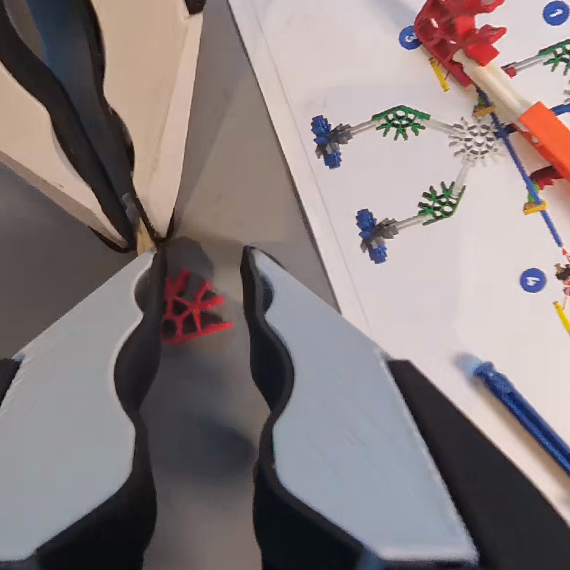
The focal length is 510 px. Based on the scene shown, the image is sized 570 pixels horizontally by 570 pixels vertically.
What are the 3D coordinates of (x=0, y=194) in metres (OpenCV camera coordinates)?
(-0.095, -0.030, 0.159)

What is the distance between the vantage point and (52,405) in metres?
0.08

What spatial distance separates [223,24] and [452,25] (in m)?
0.07

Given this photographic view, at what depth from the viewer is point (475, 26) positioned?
5.86 inches

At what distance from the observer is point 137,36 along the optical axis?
0.11m

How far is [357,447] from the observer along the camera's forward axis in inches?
3.10

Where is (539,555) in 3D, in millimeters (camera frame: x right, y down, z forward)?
(30, 33, 67)

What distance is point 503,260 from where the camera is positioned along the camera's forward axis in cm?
15.6

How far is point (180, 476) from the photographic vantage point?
15.4 centimetres

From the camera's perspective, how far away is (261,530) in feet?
0.26

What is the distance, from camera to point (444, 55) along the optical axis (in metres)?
0.15

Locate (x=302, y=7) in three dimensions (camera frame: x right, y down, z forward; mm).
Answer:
(3, -83, 160)

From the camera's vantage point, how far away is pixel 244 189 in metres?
0.16
